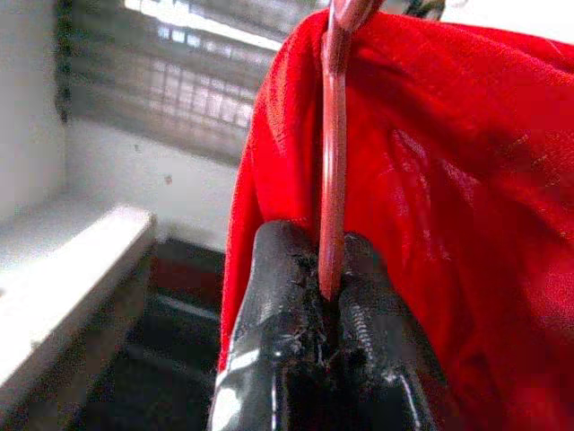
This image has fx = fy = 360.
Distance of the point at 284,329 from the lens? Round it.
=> about 6 centimetres
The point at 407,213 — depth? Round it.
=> about 14 centimetres
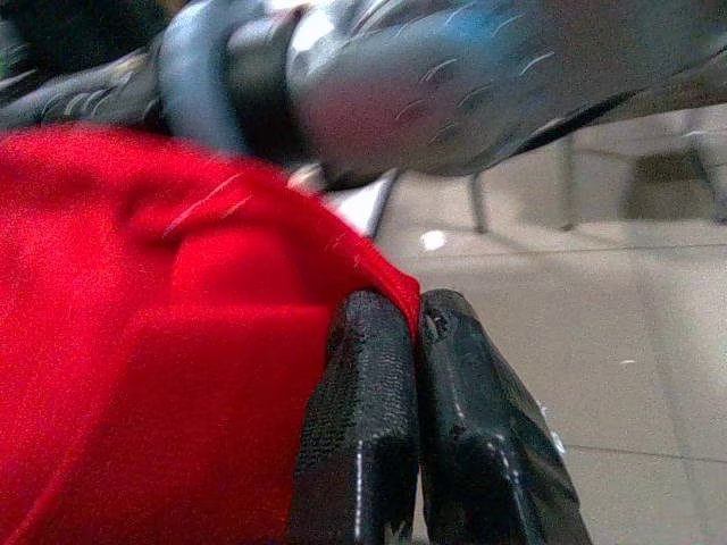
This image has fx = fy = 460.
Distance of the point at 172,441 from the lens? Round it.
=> about 8 centimetres
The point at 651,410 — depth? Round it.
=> about 82 centimetres
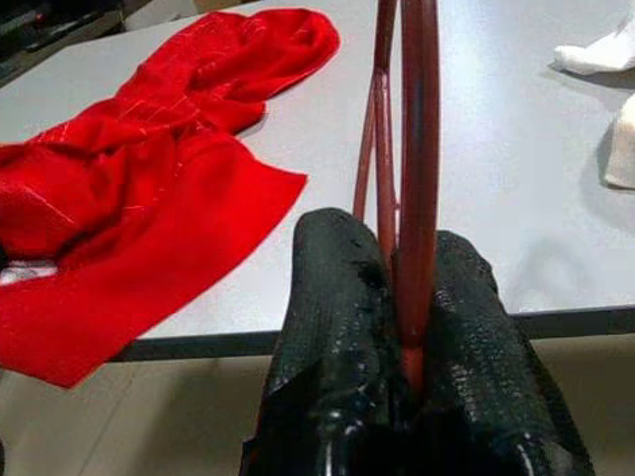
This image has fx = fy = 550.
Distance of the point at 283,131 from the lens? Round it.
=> about 43 centimetres
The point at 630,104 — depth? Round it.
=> about 28 centimetres
